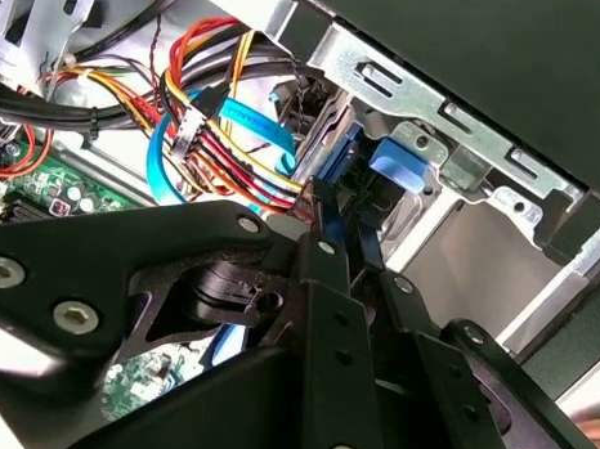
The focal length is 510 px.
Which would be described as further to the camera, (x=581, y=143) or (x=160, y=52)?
(x=160, y=52)

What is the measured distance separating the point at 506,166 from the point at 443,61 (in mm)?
35

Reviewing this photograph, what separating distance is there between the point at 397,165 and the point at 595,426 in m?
0.337

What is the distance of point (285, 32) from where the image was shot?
0.426 feet

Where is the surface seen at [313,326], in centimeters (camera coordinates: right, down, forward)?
(0.2, 1.7, 8.5)

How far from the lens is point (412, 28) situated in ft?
0.404

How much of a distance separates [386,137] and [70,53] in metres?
0.223

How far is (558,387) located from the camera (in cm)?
15.7

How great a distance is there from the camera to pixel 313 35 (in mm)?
130

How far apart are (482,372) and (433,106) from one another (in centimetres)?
6.8

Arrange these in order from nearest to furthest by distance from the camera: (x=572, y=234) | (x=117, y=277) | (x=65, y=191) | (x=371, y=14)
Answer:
(x=117, y=277) → (x=371, y=14) → (x=572, y=234) → (x=65, y=191)

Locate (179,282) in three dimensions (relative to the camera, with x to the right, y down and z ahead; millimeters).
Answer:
(-25, 12, 107)

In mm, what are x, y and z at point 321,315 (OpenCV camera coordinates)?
(4, 16, 89)

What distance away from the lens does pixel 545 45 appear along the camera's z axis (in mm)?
122

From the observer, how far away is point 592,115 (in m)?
0.128

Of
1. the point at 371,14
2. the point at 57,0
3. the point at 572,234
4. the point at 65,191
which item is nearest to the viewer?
the point at 371,14

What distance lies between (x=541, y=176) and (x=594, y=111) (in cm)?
2.0

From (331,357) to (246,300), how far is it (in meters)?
0.036

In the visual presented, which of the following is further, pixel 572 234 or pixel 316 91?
pixel 316 91

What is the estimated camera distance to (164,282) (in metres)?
0.094

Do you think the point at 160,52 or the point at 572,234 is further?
the point at 160,52

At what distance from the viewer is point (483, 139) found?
13.6cm

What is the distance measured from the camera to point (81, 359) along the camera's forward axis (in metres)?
0.065
